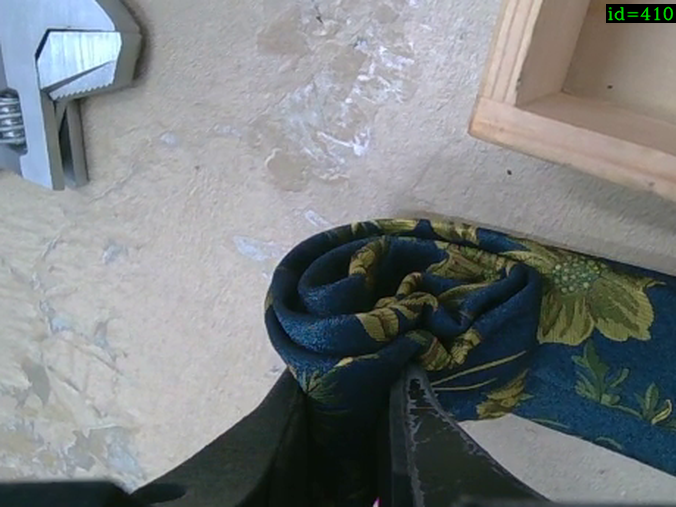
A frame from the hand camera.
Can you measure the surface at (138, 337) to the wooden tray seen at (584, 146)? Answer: 18.5 centimeters
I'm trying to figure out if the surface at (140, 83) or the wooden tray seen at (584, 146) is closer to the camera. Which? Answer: the wooden tray seen at (584, 146)
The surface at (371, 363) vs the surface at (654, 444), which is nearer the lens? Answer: the surface at (371, 363)
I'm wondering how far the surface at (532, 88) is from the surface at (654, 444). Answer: 9.6 centimeters
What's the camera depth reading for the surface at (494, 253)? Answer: 15.4 centimeters
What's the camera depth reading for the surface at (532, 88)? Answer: 10.9 centimeters
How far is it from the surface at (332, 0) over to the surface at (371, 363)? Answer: 9.9 centimeters
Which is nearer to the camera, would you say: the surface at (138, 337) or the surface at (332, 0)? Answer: the surface at (332, 0)
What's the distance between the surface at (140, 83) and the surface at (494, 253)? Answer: 12.4 centimeters
